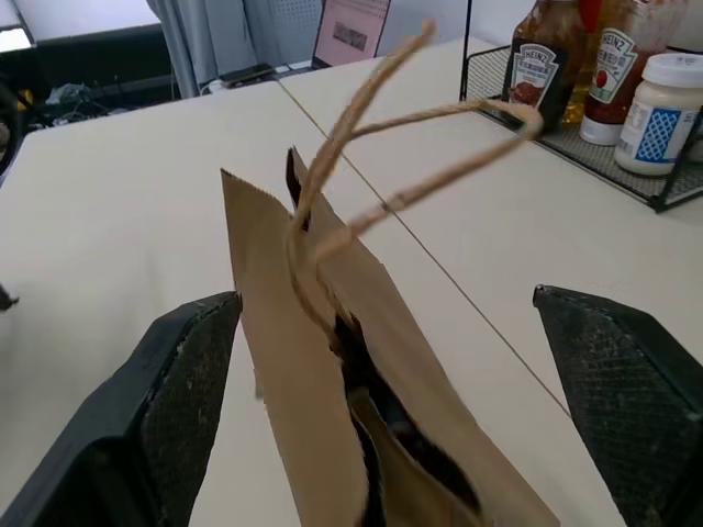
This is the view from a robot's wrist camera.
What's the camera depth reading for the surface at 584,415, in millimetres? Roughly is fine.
81

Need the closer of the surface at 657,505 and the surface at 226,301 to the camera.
surface at 657,505

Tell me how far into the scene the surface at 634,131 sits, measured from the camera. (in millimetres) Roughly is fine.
403

